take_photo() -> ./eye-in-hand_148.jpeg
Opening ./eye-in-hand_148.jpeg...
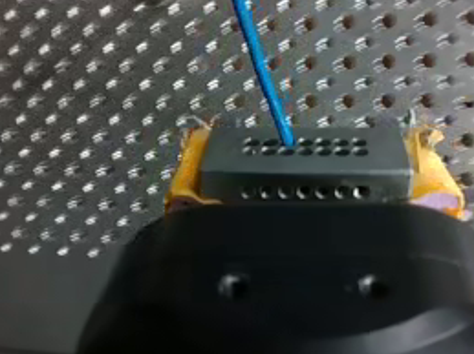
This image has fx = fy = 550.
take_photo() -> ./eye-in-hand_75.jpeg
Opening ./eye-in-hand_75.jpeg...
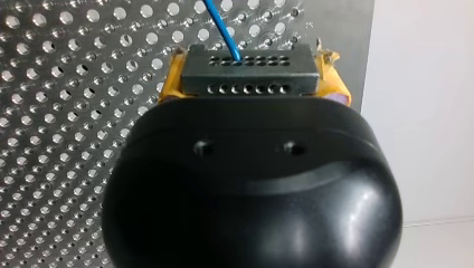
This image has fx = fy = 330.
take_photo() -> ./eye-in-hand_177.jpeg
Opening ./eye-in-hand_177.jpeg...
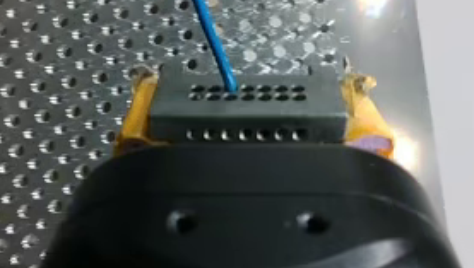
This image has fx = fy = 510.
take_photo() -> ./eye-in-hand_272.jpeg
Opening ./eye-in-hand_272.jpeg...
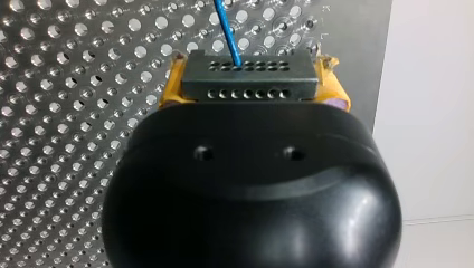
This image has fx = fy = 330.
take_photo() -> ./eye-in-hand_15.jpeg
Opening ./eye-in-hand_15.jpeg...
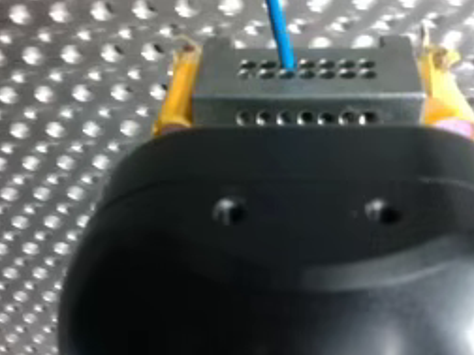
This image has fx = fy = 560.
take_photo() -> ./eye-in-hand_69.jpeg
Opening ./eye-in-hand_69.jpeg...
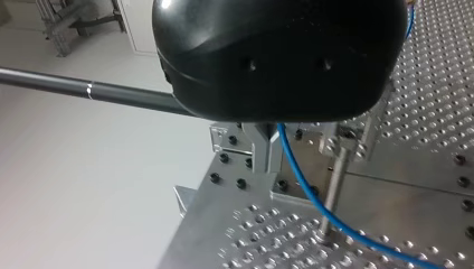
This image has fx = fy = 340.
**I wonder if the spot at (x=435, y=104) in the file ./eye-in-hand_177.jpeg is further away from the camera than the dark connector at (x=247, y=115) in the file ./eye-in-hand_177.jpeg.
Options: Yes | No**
Yes

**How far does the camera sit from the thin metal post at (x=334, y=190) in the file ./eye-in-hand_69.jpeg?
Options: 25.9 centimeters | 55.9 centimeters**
25.9 centimeters

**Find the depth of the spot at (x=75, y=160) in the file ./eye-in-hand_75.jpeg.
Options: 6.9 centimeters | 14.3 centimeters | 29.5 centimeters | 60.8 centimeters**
29.5 centimeters

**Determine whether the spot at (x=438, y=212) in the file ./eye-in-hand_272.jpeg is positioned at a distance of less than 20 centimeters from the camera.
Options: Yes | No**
No

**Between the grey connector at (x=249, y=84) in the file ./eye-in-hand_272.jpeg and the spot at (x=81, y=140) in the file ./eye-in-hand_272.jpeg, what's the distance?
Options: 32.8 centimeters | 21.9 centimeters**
21.9 centimeters

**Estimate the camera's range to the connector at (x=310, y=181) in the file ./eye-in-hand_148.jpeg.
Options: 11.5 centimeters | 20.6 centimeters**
11.5 centimeters

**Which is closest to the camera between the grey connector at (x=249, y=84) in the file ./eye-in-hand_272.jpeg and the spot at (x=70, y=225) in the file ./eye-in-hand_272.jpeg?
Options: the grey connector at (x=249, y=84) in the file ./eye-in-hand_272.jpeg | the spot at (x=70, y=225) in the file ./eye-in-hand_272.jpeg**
the grey connector at (x=249, y=84) in the file ./eye-in-hand_272.jpeg

